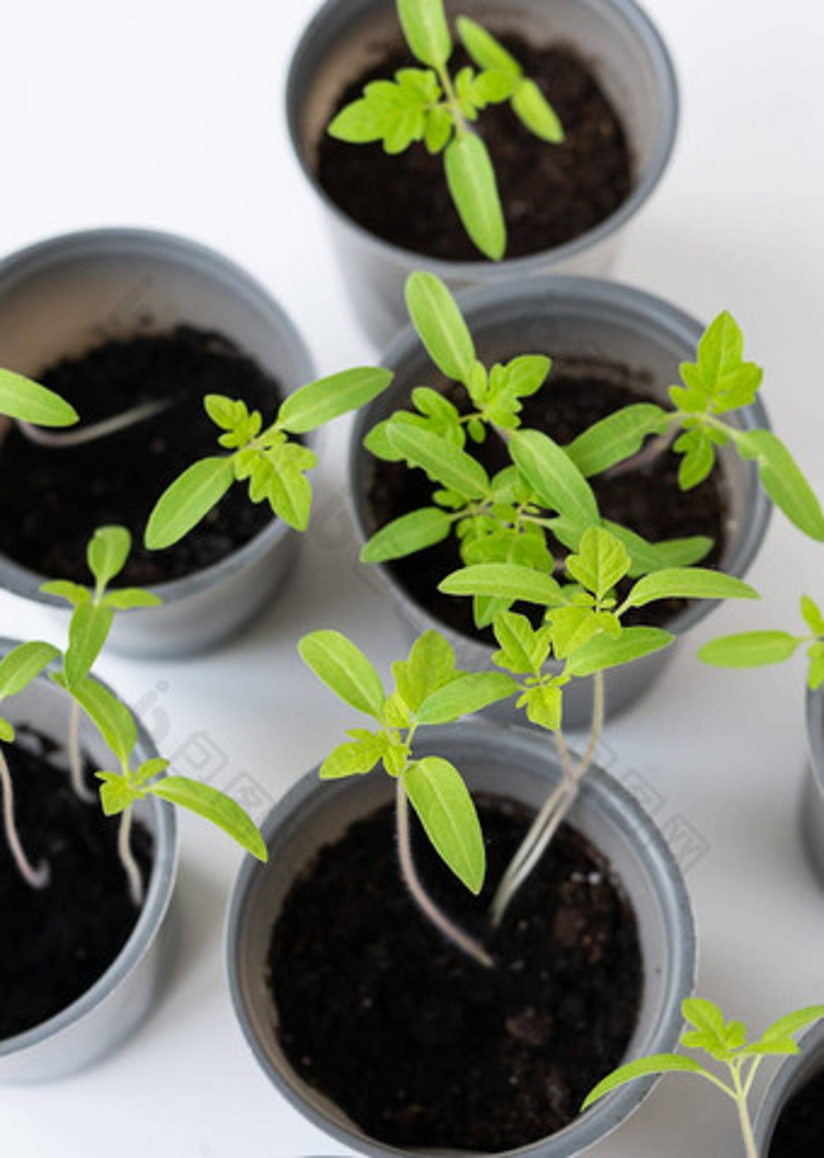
### the gray plastic pot seen at column 558, row 337 how wide
[centimetres]
9.0 centimetres

### At what distance from the camera does the pale stem seen at column 548, row 810 appear, in centimetres?
47.2 centimetres

### Give an estimate of the distance between the green leaf seen at column 447, row 817 and the pale stem seen at column 548, row 810. [centimetres]
6.4 centimetres

